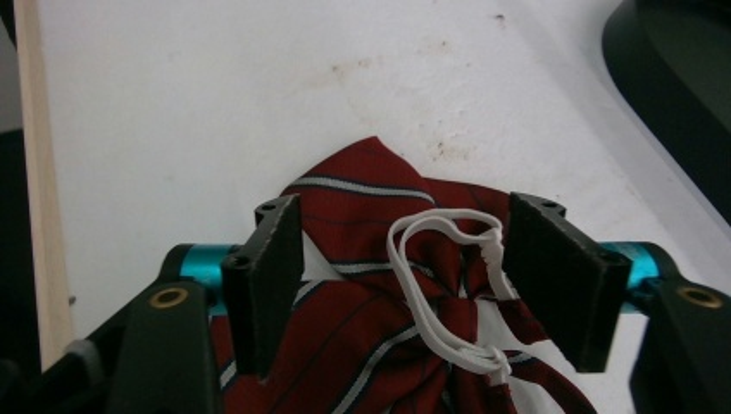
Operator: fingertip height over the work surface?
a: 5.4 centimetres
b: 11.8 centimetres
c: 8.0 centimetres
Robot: a: 5.4 centimetres
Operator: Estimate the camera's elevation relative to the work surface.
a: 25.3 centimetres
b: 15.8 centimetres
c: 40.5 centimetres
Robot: b: 15.8 centimetres
